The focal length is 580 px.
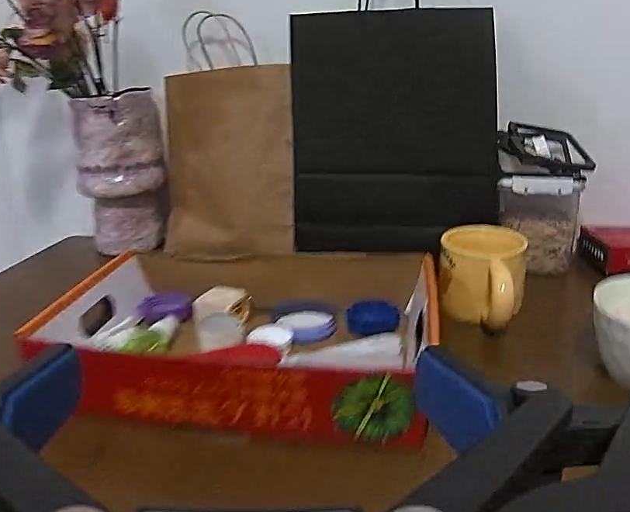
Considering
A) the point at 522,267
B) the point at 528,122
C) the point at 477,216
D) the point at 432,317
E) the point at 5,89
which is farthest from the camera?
the point at 5,89

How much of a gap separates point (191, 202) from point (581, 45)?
0.59 meters

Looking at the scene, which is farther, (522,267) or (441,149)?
(441,149)

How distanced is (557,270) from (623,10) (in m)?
0.36

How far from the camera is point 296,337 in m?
0.55

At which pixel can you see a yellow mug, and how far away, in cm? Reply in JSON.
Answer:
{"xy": [482, 285], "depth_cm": 56.0}

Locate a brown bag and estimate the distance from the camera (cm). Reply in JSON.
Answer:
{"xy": [230, 161], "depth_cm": 77.2}

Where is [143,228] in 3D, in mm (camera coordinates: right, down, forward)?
(-250, -39, 823)

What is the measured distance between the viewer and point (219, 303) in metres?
0.58

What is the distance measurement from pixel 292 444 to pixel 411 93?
0.42m

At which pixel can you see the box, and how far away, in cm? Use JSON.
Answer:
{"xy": [219, 394], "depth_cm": 40.1}

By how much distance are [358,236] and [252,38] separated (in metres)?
0.32

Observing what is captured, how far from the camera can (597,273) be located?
0.68 meters

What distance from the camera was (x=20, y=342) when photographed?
41.9 centimetres

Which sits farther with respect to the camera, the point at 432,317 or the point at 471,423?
the point at 432,317

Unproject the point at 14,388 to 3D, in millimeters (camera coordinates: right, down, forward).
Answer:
(-56, 26, 97)

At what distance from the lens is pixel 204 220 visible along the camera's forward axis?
2.658 feet

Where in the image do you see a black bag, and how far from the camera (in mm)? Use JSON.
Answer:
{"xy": [393, 130], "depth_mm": 667}

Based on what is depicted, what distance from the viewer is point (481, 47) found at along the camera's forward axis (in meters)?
0.61

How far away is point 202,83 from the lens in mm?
770

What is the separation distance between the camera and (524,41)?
694mm

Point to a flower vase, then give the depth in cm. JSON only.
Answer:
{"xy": [122, 177], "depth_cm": 77.2}
